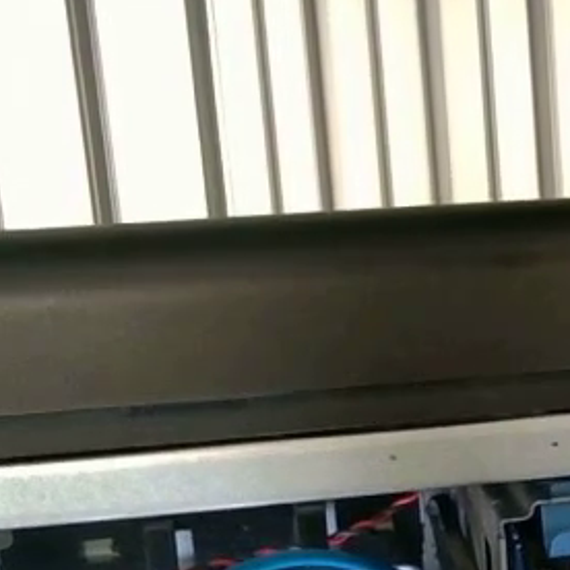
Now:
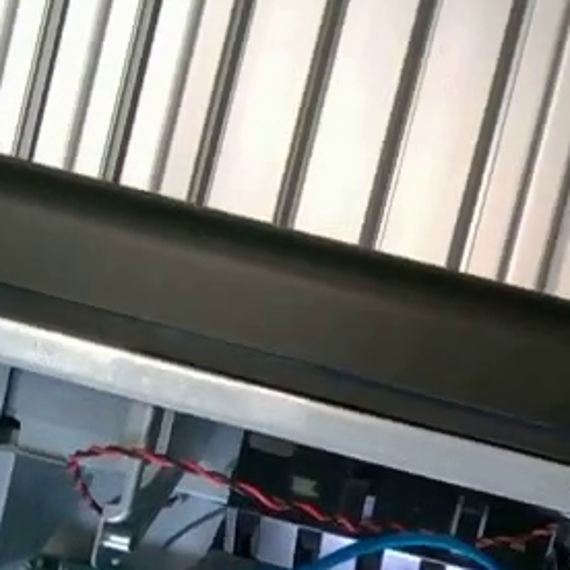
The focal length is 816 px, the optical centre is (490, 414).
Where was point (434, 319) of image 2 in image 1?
[127, 298]
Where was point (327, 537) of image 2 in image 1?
out of view
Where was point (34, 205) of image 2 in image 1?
out of view
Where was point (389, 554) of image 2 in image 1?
out of view
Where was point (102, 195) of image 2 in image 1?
out of view
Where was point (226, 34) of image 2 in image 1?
out of view
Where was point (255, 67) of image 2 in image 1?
out of view
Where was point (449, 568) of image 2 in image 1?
out of view
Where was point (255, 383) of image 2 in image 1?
out of view
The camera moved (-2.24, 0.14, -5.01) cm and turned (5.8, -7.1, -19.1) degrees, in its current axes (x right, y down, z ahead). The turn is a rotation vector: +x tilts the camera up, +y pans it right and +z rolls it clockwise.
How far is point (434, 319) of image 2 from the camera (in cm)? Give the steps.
Match in image 1: (127, 298)
Lens distortion: small
With the camera's turn undone = (127, 298) rotated by (-5.8, 7.1, 19.1) degrees = (286, 294)
Shift in x = 286 - 434 = -148 px
Pixels from centre = 286 - 490 = -204 px
Depth = (focal length * move right - pixels from centre * move ahead) / shift = (816 * (-2.24) - (-204) * (-5.01)) / (-148) = (-1827.84 - 1022.04) / (-148) = -2849.88 / (-148) = 19.3 cm
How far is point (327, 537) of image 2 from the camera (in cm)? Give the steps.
Match in image 1: out of view, so can't triangulate
Depth by eye ~ 26.0 cm
